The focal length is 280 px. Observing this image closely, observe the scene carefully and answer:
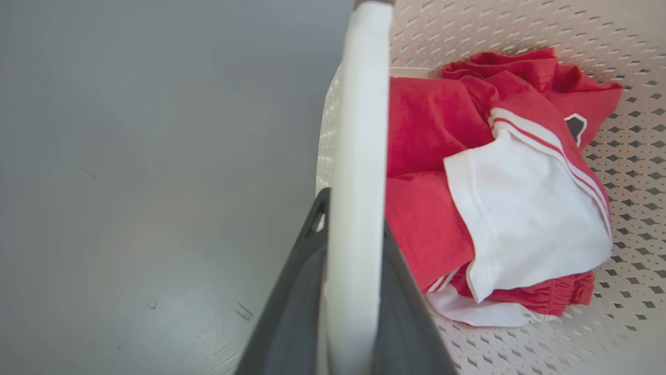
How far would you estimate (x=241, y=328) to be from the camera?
300 millimetres

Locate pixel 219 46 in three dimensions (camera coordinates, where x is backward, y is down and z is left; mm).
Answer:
(-266, -136, 110)

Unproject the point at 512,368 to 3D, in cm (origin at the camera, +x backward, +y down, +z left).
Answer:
(-18.1, 12.0, -11.9)

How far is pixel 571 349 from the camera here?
18.8cm

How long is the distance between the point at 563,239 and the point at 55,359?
424 millimetres

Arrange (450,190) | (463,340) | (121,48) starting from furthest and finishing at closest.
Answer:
(121,48)
(463,340)
(450,190)

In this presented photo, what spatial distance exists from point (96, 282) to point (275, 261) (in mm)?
165

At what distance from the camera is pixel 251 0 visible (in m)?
0.27

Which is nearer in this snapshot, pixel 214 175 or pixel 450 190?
pixel 450 190

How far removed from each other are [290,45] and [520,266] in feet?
0.92

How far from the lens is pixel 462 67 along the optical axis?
7.51 inches

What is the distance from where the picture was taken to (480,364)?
0.599 ft

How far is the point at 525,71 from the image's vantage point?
176 millimetres

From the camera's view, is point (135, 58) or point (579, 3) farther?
point (135, 58)

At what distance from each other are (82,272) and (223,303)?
12.9 centimetres

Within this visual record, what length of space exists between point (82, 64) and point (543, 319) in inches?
16.56

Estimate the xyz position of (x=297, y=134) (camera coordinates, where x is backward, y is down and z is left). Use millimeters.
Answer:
(-302, -58, 38)

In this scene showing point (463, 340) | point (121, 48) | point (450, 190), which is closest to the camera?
point (450, 190)

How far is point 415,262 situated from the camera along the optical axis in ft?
0.49

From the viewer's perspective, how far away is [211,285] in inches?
11.36

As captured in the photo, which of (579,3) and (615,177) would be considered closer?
(579,3)

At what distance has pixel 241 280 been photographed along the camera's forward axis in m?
0.30

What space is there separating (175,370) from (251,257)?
0.14 meters
